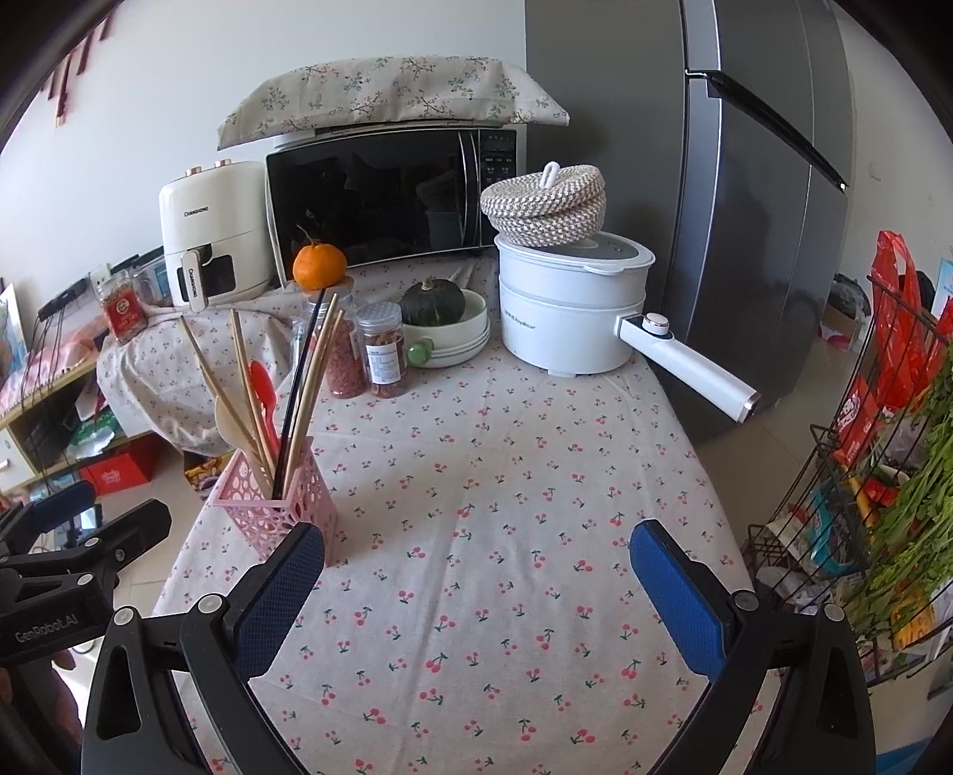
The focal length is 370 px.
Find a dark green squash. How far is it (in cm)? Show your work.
Pixel: (432, 302)
Edges: (399, 302), (465, 302)
Size in the image = 465 - 399 = 66 px
Real size ≈ 9.7 cm
Depth = focal length × real size / size in the image = 370 × 9.7 / 66 = 54.4 cm
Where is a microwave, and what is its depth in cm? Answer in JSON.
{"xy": [375, 192], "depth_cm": 51.8}
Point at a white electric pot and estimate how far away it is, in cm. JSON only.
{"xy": [570, 302], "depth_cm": 43.4}
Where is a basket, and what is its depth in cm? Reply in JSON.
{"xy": [262, 520], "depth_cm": 25.0}
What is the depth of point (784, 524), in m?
0.341
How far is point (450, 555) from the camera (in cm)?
31.2
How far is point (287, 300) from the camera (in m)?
0.594
